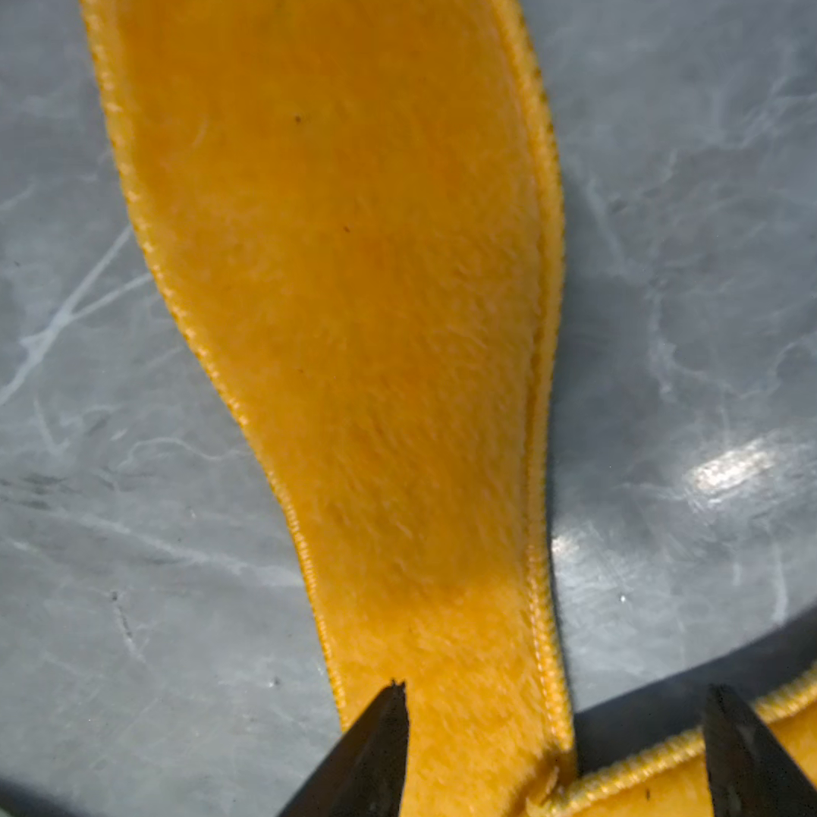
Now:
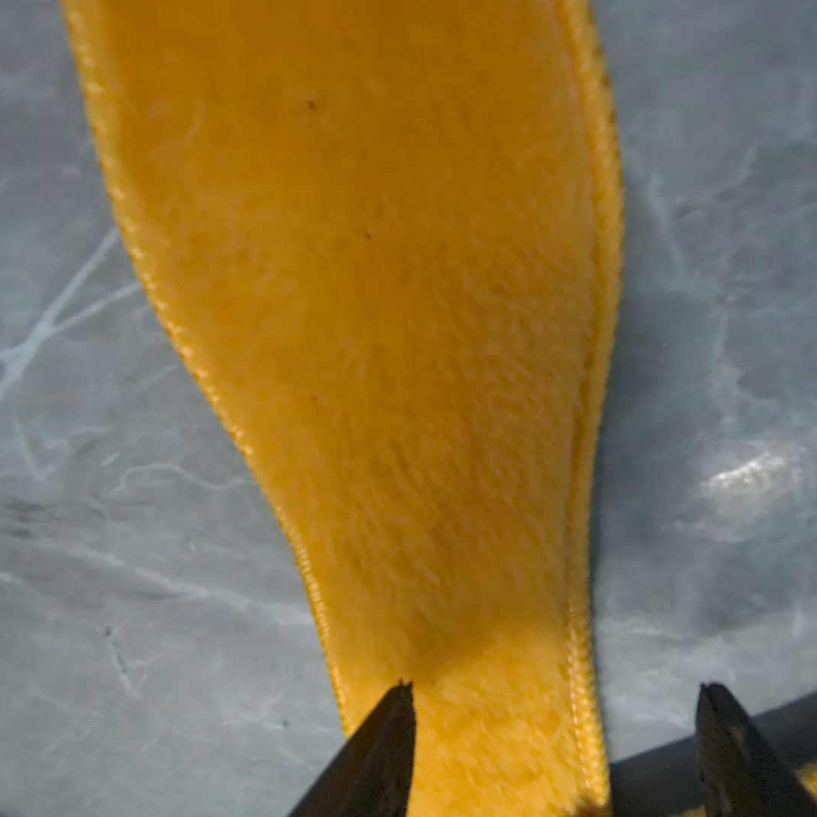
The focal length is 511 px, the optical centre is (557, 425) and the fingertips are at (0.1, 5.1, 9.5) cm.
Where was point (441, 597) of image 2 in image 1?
[414, 550]
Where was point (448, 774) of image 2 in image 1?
[424, 719]
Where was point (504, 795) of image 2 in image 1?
[477, 740]
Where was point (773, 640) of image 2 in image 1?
[716, 591]
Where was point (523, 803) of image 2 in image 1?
[495, 748]
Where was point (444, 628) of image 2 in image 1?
[418, 579]
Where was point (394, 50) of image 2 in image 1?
[366, 74]
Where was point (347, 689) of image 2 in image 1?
[332, 642]
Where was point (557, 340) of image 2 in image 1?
[509, 316]
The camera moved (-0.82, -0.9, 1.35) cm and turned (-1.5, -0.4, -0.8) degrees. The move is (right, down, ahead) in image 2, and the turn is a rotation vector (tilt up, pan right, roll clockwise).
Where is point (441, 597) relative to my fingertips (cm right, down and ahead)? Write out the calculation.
Match in image 1: (414, 550)
Lens distortion: small
Without the rotation = (414, 550) rotated by (1.5, 0.4, 0.8) degrees = (417, 534)
Shift in y = 534 - 597 = -63 px
Pixels from centre = 534 - 425 = 109 px
Depth = (focal length * move down - pixels from centre * move ahead) / shift = (511 * (-0.9) - 109 * 1.35) / (-63) = (-459.9 - 147.15) / (-63) = -607.05 / (-63) = 9.6 cm
Right of the camera ≈ -2.2 cm
Down from the camera ≈ 3.0 cm
Offset = (right, down, depth) - fingertips = (-2.2, 3.0, 9.6) - (0.1, 5.1, 9.5) = (-2.3, -2.1, 0.1) cm
Is that point where the fingertips would close? maybe
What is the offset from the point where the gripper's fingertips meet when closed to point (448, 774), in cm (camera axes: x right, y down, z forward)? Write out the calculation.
Match in image 1: (424, 719)
Lens distortion: small
Without the rotation = (424, 719) rotated by (1.5, 0.4, 0.8) degrees = (426, 699)
Shift in y = 699 - 774 = -75 px
Pixels from centre = 699 - 425 = 274 px
Depth = (focal length * move down - pixels from centre * move ahead) / shift = (511 * (-0.9) - 274 * 1.35) / (-75) = (-459.9 - 369.9) / (-75) = -829.8 / (-75) = 11.1 cm
Right of the camera ≈ -2.4 cm
Down from the camera ≈ 7.1 cm
Offset = (right, down, depth) - fingertips = (-2.4, 7.1, 11.1) - (0.1, 5.1, 9.5) = (-2.5, 2.0, 1.6) cm
Is that point where the fingertips would close? no
